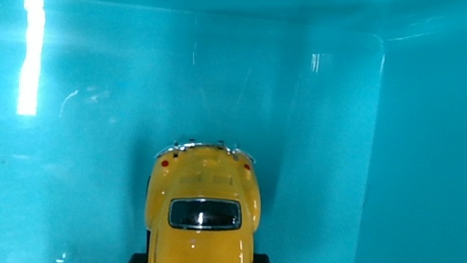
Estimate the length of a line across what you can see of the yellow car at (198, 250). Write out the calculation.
Physical size: about 3.8 cm
Edges: (149, 249), (253, 253)
Apparent size = sqrt((253 - 149)^2 + (253 - 249)^2) = 104 px
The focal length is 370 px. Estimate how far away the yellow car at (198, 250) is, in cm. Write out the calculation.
Distance from the camera = focal length * physical size / apparent size = 370 * 3.8 / 104 = 13.5 cm
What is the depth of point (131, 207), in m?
0.167
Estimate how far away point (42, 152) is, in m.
0.154
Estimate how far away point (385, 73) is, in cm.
18.4
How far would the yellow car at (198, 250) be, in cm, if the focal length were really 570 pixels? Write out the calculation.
Distance from the camera = focal length * physical size / apparent size = 570 * 3.8 / 104 = 20.8 cm
